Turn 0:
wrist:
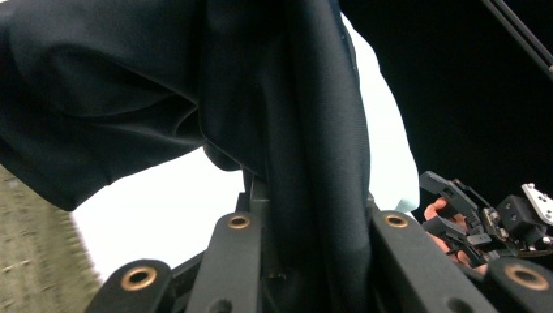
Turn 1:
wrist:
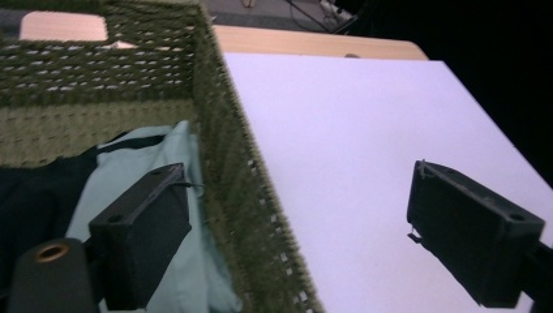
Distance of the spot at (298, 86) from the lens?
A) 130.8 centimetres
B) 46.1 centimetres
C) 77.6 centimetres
B
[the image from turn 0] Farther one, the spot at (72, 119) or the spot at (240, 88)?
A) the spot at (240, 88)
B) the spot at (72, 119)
B
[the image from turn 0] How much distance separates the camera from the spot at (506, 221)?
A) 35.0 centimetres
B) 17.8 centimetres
A
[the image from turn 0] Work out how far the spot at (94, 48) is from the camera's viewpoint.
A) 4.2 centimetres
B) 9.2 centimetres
B
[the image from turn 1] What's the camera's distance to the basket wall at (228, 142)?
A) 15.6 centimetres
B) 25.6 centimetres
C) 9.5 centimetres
B
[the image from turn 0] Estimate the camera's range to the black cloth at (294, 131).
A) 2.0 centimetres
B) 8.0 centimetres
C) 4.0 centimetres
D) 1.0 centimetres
B
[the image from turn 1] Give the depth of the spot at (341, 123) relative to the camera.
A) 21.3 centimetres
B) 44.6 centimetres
B
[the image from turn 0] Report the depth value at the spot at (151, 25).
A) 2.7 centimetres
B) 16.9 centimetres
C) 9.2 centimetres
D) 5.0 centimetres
C
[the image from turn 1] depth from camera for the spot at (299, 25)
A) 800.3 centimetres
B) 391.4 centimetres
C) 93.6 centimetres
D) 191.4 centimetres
D
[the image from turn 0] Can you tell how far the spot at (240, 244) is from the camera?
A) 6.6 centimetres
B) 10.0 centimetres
A
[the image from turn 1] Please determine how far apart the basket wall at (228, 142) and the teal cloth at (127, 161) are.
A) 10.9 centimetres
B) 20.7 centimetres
A
